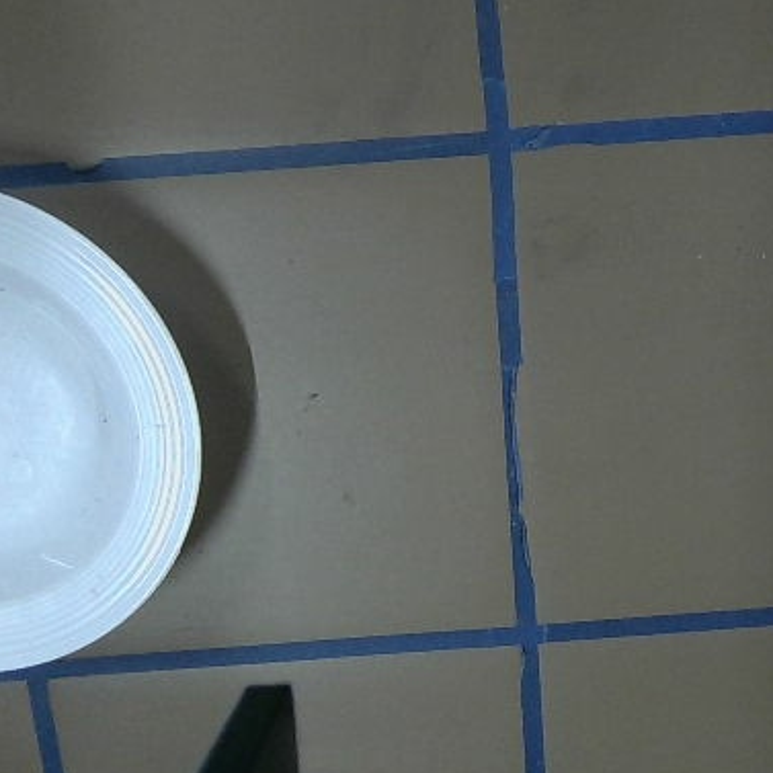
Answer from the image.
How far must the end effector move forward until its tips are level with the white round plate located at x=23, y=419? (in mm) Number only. 275
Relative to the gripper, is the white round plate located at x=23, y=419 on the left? Yes.
